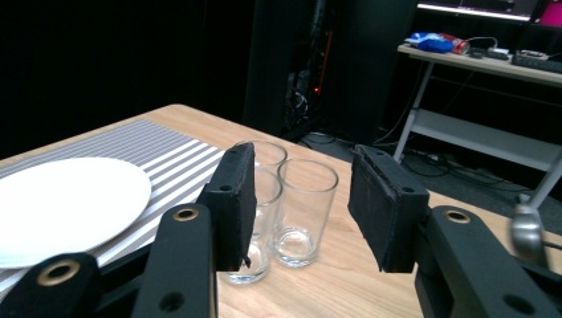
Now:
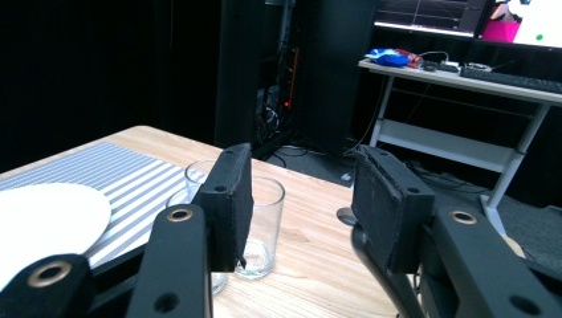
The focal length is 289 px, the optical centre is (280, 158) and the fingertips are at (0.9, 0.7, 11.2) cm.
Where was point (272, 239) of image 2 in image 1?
[318, 227]
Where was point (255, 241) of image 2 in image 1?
[299, 229]
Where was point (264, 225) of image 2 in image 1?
[308, 213]
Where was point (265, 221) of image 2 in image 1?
[309, 209]
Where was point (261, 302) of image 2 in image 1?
[306, 292]
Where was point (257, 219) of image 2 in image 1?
[300, 206]
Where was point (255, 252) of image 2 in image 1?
[298, 239]
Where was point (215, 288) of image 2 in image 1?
[257, 275]
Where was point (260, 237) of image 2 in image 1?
[304, 225]
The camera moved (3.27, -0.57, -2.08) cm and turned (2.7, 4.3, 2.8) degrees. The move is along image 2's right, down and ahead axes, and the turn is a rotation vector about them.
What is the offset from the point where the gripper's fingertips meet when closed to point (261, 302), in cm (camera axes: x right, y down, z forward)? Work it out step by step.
Same point in image 1: (306, 292)
Lens distortion: small
Without the rotation = (306, 292) rotated by (-2.7, -4.3, -2.8) degrees = (292, 307)
Shift in x = 292 - 261 = 31 px
Pixels from centre = 292 - 280 = 12 px
Depth = (focal length * move right - pixels from centre * move ahead) / shift = (289 * 3.27 - 12 * (-2.08)) / 31 = (945.03 - (-24.96)) / 31 = 969.99 / 31 = 31.3 cm
Right of the camera = (x - centre x) * depth / focal length = (261 - 280) * 31.3 / 289 = -2.1 cm
Down from the camera = (y - centre y) * depth / focal length = (302 - 158) * 31.3 / 289 = 15.6 cm
From the fingertips = (right, down, depth) - fingertips = (-2.1, 15.6, 31.3) - (0.9, 0.7, 11.2) = (-3.0, 14.9, 20.1) cm
Would the fingertips close on that exact spot? no
